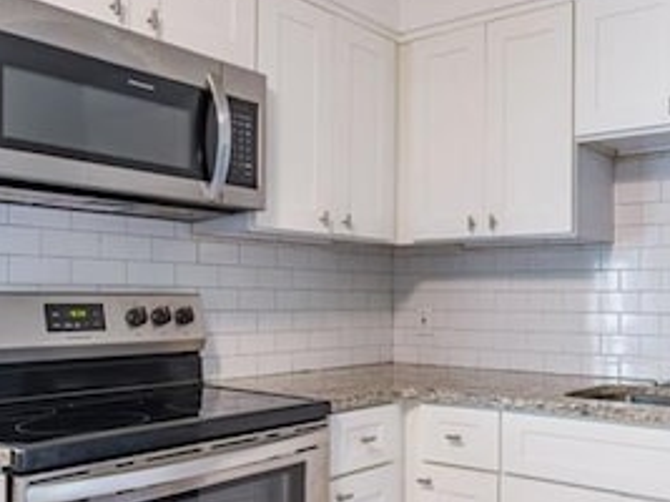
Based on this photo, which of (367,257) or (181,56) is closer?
(181,56)

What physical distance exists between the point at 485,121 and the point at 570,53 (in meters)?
0.39

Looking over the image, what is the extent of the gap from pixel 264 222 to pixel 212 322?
42 centimetres

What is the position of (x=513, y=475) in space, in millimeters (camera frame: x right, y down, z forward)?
(523, 664, 2117)

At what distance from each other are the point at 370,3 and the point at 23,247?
54.6 inches

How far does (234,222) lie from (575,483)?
1295mm

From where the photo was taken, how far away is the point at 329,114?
8.63 ft

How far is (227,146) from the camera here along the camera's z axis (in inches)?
87.7

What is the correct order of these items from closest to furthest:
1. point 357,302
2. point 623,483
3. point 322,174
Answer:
point 623,483 < point 322,174 < point 357,302

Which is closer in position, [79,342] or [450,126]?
[79,342]

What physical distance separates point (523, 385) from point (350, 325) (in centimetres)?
89

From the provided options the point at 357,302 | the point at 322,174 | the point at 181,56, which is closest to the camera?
the point at 181,56

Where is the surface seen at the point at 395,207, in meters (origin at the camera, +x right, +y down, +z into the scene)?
(0.24, -0.16, 2.86)

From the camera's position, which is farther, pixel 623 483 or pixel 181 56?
pixel 181 56

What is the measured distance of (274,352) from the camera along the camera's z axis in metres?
2.80

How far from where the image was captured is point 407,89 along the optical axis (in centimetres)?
289

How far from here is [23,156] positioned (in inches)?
74.7

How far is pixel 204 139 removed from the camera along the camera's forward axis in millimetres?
2229

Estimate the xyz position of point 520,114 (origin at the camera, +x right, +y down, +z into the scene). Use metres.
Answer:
(0.64, -0.47, 2.53)

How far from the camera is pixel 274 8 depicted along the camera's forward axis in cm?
249

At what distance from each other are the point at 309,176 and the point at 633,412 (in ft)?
4.24

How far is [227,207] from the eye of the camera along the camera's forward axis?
2.33m

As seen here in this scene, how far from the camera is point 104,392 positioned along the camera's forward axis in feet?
7.46
